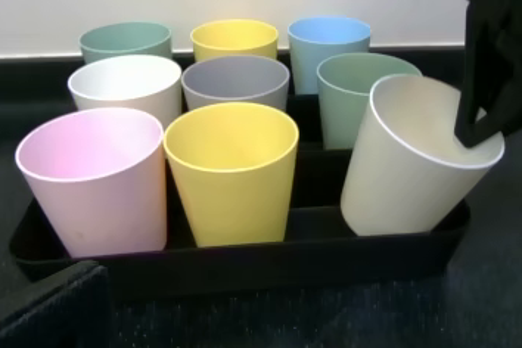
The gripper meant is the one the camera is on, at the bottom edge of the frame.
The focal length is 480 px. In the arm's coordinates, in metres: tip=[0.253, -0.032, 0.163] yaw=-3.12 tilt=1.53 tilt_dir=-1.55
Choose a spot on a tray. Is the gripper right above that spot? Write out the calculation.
Tray: pixel (233, 263)
Where the gripper would land: below the picture
Offset right in the picture ≈ -0.051 m
Offset up in the picture ≈ 0.140 m
Picture right, in the arm's axes = (cos(yaw), sin(yaw)) = (cos(-3.12), sin(-3.12)) = (-1.000, -0.022)
Picture up, in the arm's axes = (-sin(yaw), cos(yaw)) = (0.022, -1.000)
Move = offset right × picture right + offset up × picture up = -0.051 × (-1.000, -0.022) + 0.140 × (0.022, -1.000) = (0.054, -0.139) m
New position = tip + move = (0.253, -0.032) + (0.054, -0.139) = (0.307, -0.171) m
Distance to move = √(0.054² + (-0.139)²) = 0.149 m
Lined up (within 0.02 m)? 0.149 ≥ 0.02, so no
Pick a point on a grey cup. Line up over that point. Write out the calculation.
Grey cup: pixel (233, 80)
Where the gripper would land: below the picture
Offset right in the picture ≈ -0.080 m
Offset up in the picture ≈ 0.293 m
Picture right, in the arm's axes = (cos(yaw), sin(yaw)) = (cos(-3.12), sin(-3.12)) = (-1.000, -0.022)
Picture up, in the arm's axes = (-sin(yaw), cos(yaw)) = (0.022, -1.000)
Move = offset right × picture right + offset up × picture up = -0.080 × (-1.000, -0.022) + 0.293 × (0.022, -1.000) = (0.086, -0.291) m
New position = tip + move = (0.253, -0.032) + (0.086, -0.291) = (0.339, -0.323) m
Distance to move = √(0.086² + (-0.291)²) = 0.303 m
Already lined up (within 0.02 m)? 0.303 ≥ 0.02, so no
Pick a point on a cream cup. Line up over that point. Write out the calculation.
Cream cup: pixel (404, 176)
Where the gripper would land: below the picture
Offset right in the picture ≈ 0.040 m
Offset up in the picture ≈ 0.151 m
Picture right, in the arm's axes = (cos(yaw), sin(yaw)) = (cos(-3.12), sin(-3.12)) = (-1.000, -0.022)
Picture up, in the arm's axes = (-sin(yaw), cos(yaw)) = (0.022, -1.000)
Move = offset right × picture right + offset up × picture up = 0.040 × (-1.000, -0.022) + 0.151 × (0.022, -1.000) = (-0.037, -0.152) m
New position = tip + move = (0.253, -0.032) + (-0.037, -0.152) = (0.216, -0.184) m
Distance to move = √((-0.037)² + (-0.152)²) = 0.156 m
Already lined up (within 0.02 m)? 0.156 ≥ 0.02, so no
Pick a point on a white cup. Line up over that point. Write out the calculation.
White cup: pixel (124, 80)
Where the gripper would land: below the picture
Offset right in the picture ≈ -0.163 m
Offset up in the picture ≈ 0.279 m
Picture right, in the arm's axes = (cos(yaw), sin(yaw)) = (cos(-3.12), sin(-3.12)) = (-1.000, -0.022)
Picture up, in the arm's axes = (-sin(yaw), cos(yaw)) = (0.022, -1.000)
Move = offset right × picture right + offset up × picture up = -0.163 × (-1.000, -0.022) + 0.279 × (0.022, -1.000) = (0.169, -0.275) m
New position = tip + move = (0.253, -0.032) + (0.169, -0.275) = (0.422, -0.307) m
Distance to move = √(0.169² + (-0.275)²) = 0.323 m
Already lined up (within 0.02 m)? 0.323 ≥ 0.02, so no
